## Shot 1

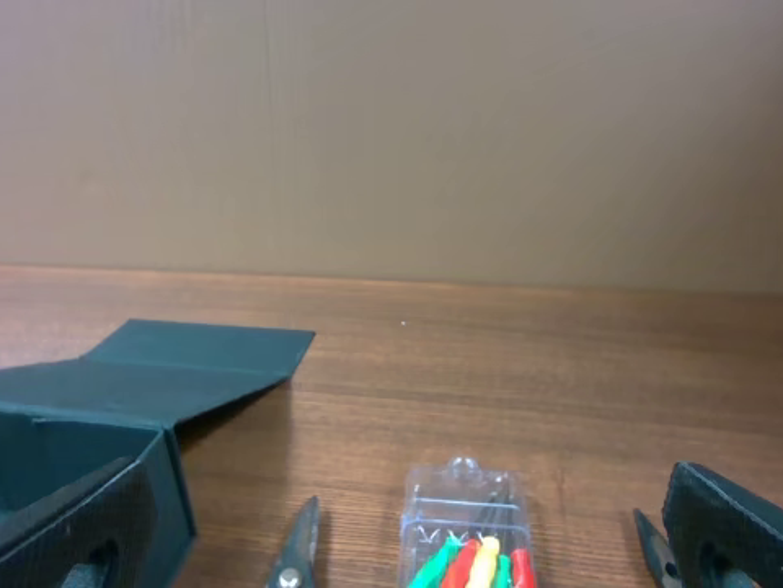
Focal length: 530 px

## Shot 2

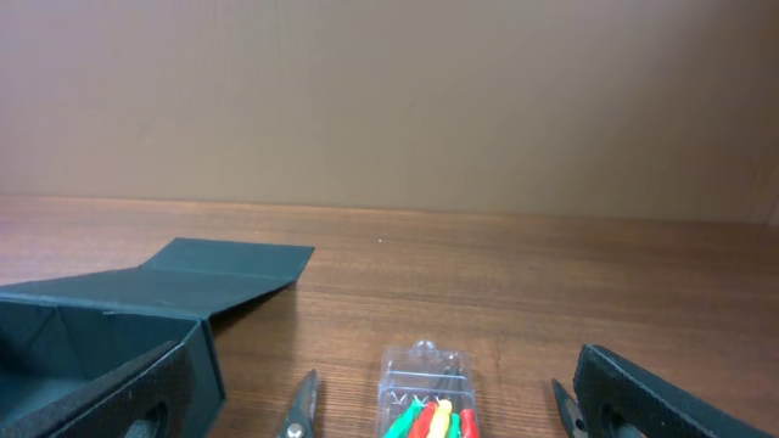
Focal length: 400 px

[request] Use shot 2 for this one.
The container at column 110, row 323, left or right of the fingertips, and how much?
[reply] 0.204 m left
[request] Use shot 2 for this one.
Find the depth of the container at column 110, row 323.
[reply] about 0.288 m
